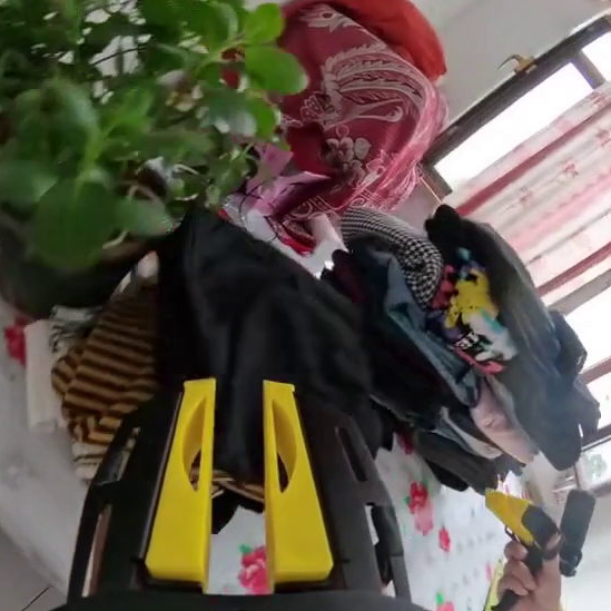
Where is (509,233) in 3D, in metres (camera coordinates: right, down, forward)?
(1.140, -0.452, 1.596)

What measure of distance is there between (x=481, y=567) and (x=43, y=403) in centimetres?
122.2

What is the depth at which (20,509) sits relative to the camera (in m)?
0.171

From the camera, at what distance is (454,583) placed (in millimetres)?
557

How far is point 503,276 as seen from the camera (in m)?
0.468

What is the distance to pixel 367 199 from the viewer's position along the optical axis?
0.966m

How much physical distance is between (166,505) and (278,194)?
0.878 m

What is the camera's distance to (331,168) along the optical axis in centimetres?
85.5

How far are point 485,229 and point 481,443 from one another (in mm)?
501

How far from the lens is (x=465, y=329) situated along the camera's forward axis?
1.620 ft

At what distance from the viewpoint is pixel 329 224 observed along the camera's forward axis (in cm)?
92.1

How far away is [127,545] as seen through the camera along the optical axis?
1.80 inches

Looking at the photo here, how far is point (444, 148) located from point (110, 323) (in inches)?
57.17

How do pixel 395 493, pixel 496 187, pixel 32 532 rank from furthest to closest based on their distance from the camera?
pixel 496 187
pixel 395 493
pixel 32 532

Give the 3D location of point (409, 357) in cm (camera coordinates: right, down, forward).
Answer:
(19.7, 9.1, 57.8)

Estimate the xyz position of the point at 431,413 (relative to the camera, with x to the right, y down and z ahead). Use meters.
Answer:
(0.277, 0.215, 0.623)

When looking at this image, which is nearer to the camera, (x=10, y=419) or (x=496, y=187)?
(x=10, y=419)

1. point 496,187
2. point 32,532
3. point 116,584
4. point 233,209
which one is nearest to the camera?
point 116,584

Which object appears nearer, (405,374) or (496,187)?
(405,374)

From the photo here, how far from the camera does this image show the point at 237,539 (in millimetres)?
324

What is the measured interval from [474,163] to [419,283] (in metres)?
1.614

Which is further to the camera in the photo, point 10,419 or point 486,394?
point 486,394

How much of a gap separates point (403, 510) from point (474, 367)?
0.331m
